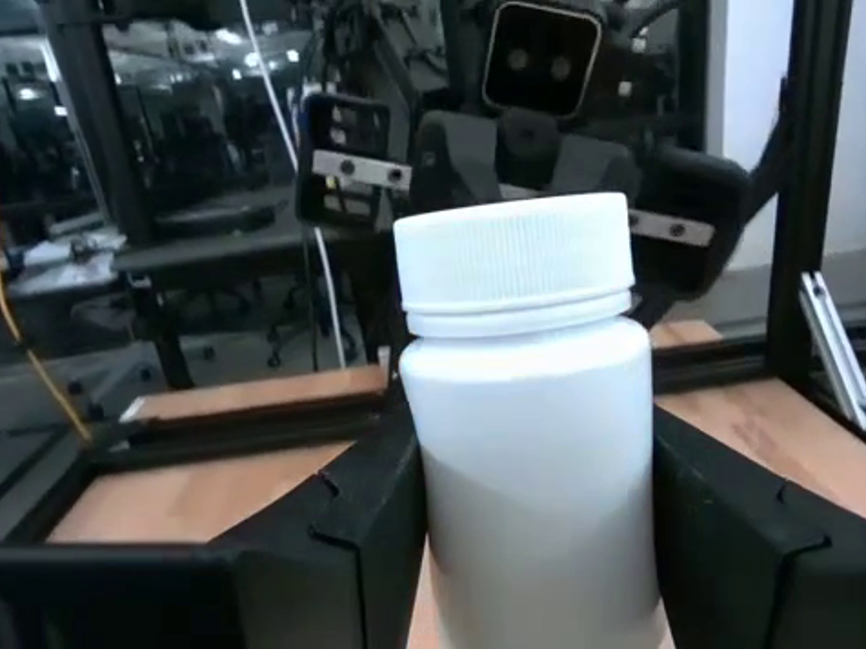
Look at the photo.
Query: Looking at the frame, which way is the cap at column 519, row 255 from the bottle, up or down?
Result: up
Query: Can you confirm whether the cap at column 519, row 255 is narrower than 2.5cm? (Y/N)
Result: Y
